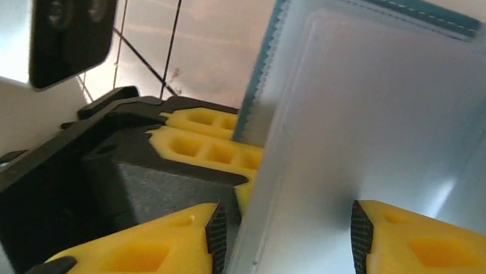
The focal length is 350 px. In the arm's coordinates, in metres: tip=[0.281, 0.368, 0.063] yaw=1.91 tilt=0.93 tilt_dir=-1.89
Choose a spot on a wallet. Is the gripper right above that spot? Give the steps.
Wallet: pixel (397, 96)
Spot straight below the gripper: (391, 188)
Offset right in the image: about 0.025 m
Offset up in the image: about 0.032 m
Image right, in the arm's axes = (cos(yaw), sin(yaw)) = (cos(1.91), sin(1.91)) = (-0.333, 0.943)
Image up, in the arm's axes = (-sin(yaw), cos(yaw)) = (-0.943, -0.333)
Move = offset right * image right + offset up * image up = 0.025 * (-0.333, 0.943) + 0.032 * (-0.943, -0.333) = (-0.039, 0.013) m
New position = tip + move = (0.281, 0.368) + (-0.039, 0.013) = (0.242, 0.381) m
Distance to move = sqrt((-0.039)^2 + 0.013^2) = 0.041 m
Lined up (within 0.02 m)? 0.041 >= 0.02, so no
